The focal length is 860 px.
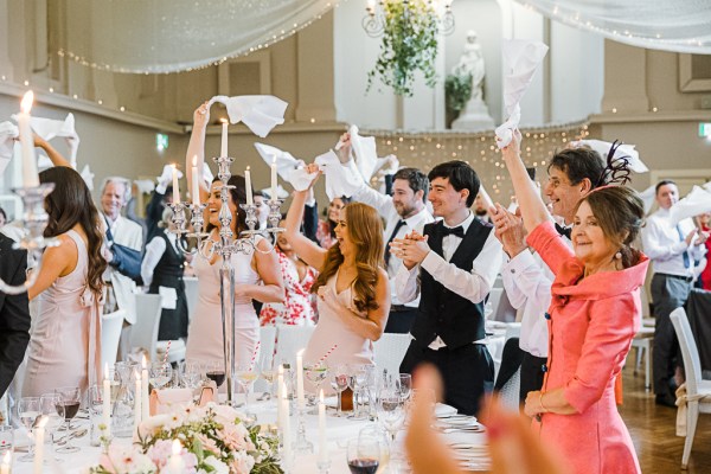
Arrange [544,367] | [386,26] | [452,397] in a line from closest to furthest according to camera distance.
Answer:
1. [544,367]
2. [452,397]
3. [386,26]

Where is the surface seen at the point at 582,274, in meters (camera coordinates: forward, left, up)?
(2.43, -0.64, -0.11)

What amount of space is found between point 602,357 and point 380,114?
10.5 meters

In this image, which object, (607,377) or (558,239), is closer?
(607,377)

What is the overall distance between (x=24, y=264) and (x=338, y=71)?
9.46 metres

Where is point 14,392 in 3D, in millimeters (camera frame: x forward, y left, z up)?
(3859, 1523, -697)

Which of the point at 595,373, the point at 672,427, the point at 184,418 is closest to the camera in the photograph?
the point at 184,418

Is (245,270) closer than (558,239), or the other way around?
(558,239)

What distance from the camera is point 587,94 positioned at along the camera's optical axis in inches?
458

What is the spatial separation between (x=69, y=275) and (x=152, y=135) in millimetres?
8428

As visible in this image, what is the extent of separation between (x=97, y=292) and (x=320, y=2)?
7.66 ft

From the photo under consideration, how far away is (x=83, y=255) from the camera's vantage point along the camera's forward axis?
10.7ft

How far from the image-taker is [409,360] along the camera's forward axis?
361 cm

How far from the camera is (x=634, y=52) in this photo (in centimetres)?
1086

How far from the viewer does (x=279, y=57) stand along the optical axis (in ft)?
39.3

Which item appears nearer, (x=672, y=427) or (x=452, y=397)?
(x=452, y=397)

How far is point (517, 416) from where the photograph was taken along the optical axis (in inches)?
25.3

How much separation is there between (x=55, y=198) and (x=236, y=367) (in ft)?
3.18

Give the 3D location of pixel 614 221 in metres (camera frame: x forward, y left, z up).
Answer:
(2.28, -0.68, 0.04)

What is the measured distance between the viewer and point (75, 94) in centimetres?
913

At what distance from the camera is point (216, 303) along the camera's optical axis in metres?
3.92

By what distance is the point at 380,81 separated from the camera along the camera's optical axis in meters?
12.3

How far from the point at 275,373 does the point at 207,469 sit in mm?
1176
